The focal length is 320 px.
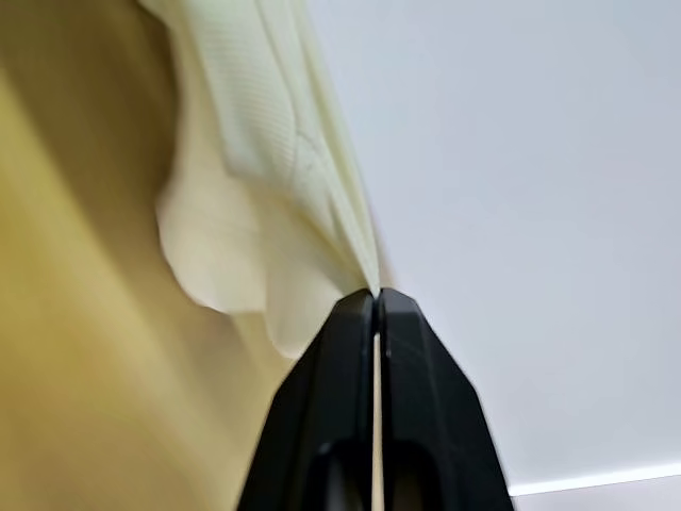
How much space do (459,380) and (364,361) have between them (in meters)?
0.019

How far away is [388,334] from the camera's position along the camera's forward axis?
0.071m

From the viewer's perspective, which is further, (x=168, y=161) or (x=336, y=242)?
(x=168, y=161)

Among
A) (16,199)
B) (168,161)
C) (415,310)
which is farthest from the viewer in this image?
(168,161)

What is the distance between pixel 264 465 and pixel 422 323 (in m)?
0.043

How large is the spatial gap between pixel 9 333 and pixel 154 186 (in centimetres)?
9.5

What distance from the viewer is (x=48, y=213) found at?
154 mm

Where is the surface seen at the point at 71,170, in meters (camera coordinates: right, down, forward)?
(-0.137, -0.051, 0.161)

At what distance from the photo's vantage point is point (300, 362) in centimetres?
6.8

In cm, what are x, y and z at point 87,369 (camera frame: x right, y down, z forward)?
(-13.4, 5.0, 16.7)

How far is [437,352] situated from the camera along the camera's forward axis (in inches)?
2.68

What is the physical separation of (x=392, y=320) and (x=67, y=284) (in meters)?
0.170

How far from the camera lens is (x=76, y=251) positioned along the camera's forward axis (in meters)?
0.161

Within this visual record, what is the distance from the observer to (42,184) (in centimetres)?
15.4

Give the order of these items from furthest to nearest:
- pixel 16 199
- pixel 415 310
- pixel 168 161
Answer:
pixel 168 161
pixel 16 199
pixel 415 310

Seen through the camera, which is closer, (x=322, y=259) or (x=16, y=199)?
(x=322, y=259)

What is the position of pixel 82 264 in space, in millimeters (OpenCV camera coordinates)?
(-133, -5, 163)

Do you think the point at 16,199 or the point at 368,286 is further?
the point at 16,199

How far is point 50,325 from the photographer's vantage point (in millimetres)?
153

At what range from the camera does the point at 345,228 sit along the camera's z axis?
0.297ft

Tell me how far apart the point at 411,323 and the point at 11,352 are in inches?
6.98

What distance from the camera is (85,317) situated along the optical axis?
16.5cm
